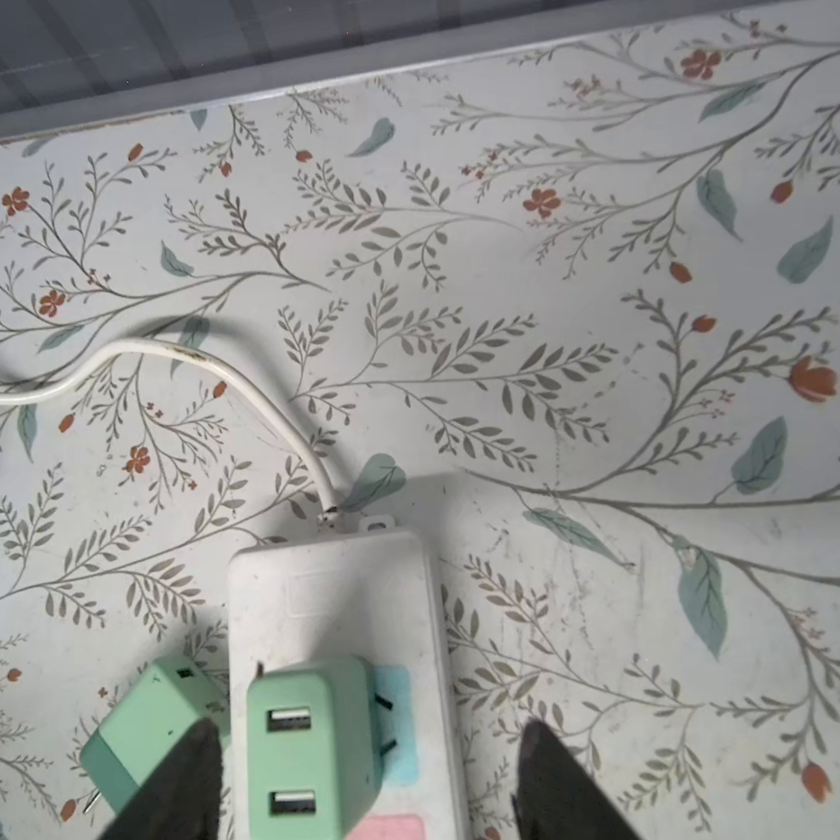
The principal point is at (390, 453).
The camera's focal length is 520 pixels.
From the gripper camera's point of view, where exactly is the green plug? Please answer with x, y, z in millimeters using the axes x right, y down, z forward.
(-16, 73, 133)
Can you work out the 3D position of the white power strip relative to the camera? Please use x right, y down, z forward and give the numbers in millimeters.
(-12, 43, 188)
